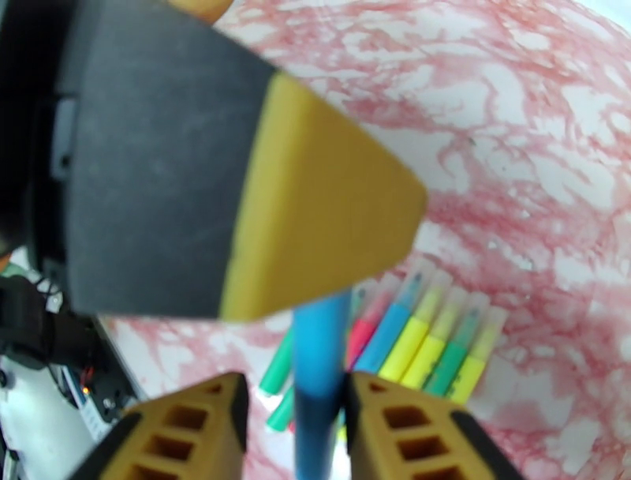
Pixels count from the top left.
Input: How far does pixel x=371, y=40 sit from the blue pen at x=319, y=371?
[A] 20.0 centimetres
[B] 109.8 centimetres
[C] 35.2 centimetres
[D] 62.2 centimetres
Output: [C] 35.2 centimetres
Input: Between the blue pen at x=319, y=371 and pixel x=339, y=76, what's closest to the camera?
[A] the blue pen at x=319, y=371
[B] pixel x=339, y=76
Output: [A] the blue pen at x=319, y=371
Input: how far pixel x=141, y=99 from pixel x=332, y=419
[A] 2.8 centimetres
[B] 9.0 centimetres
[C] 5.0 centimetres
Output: [B] 9.0 centimetres
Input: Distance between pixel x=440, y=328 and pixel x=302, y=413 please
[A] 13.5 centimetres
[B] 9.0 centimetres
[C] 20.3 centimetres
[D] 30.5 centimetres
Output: [A] 13.5 centimetres
